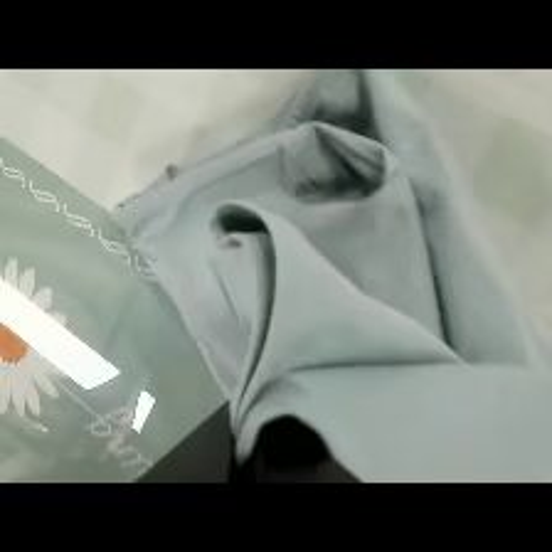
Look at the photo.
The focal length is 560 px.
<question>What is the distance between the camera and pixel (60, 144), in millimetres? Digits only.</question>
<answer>406</answer>
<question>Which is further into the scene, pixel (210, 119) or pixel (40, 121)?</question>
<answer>pixel (40, 121)</answer>
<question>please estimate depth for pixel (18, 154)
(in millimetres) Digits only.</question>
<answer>423</answer>
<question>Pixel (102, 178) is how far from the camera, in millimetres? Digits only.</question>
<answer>394</answer>
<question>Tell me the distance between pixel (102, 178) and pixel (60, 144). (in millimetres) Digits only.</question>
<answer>44</answer>
